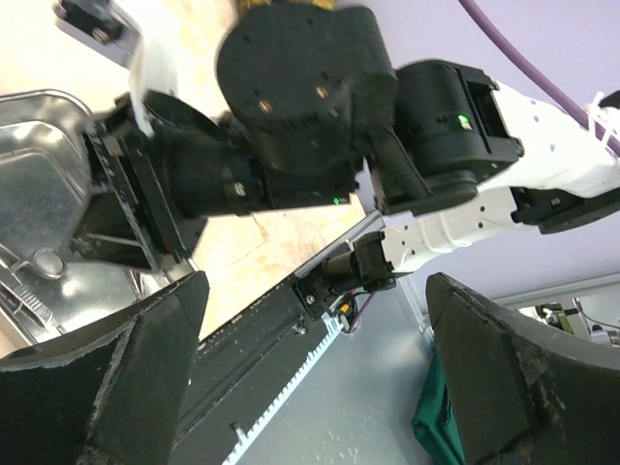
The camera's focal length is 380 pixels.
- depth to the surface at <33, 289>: 311 mm
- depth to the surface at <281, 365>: 506 mm
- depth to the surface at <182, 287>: 126 mm
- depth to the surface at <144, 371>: 97 mm
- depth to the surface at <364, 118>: 164 mm
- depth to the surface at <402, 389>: 734 mm
